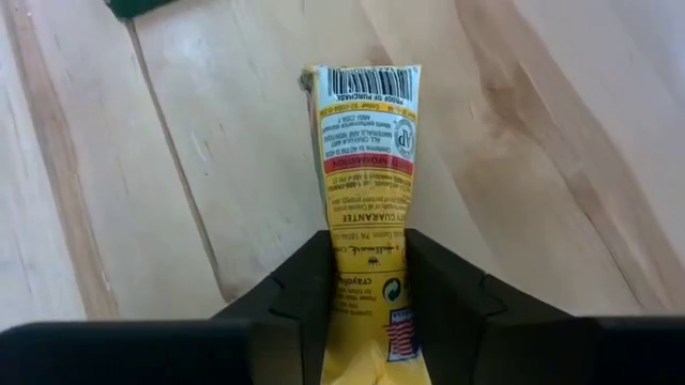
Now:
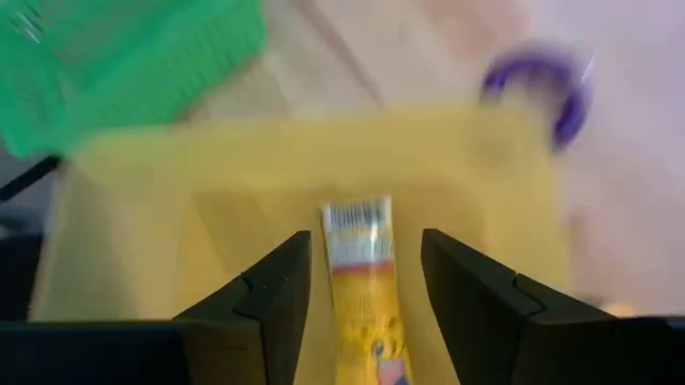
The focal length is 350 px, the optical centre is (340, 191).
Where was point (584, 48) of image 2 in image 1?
out of view
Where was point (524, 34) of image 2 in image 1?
out of view
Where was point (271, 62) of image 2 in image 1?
out of view
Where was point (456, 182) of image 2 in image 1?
out of view
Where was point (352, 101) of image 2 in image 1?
out of view
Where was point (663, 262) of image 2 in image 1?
out of view
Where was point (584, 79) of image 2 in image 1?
out of view
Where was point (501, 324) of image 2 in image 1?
on the gripper
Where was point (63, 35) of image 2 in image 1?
out of view
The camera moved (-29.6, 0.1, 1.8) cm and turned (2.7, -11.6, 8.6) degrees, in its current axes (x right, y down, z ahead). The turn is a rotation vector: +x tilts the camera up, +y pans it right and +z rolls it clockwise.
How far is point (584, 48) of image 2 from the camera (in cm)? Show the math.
Same point in image 1: out of view, so can't triangulate
Depth ≈ 17.2 cm
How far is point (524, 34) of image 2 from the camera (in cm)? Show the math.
Same point in image 1: out of view, so can't triangulate
Depth ≈ 18.1 cm
